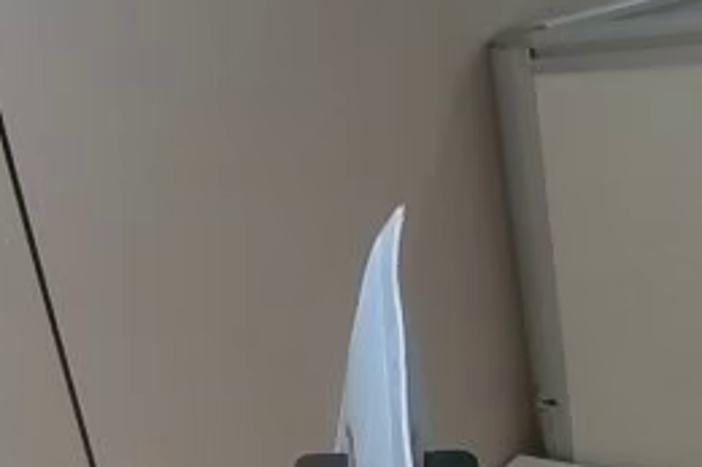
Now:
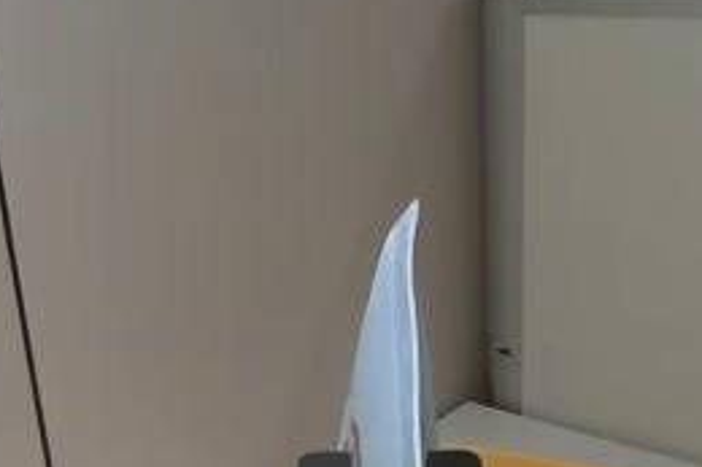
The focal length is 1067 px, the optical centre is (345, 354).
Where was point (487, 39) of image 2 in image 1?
[498, 100]
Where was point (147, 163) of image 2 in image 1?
[185, 275]
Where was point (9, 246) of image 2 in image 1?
[63, 377]
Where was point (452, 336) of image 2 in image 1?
[495, 390]
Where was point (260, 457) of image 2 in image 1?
out of view
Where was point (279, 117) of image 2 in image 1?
[307, 209]
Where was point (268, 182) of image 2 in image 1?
[303, 273]
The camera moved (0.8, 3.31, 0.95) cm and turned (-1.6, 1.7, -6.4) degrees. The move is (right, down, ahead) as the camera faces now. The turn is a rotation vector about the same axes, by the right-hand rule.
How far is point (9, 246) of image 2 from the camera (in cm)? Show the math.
In image 1: (63, 377)
Lens distortion: small
With the camera's turn undone = (63, 377) rotated by (1.6, -1.7, 6.4) degrees = (30, 314)
Shift in y = 314 - 246 = 68 px
Pixels from centre = 314 - 354 = -40 px
Depth = (focal length * move down - pixels from centre * move ahead) / shift = (1067 * 3.31 - (-40) * 0.95) / 68 = (3531.77 - (-38)) / 68 = 3569.77 / 68 = 52.5 cm
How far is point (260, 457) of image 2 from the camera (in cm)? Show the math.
In image 1: out of view, so can't triangulate
Estimated depth ≈ 73.0 cm
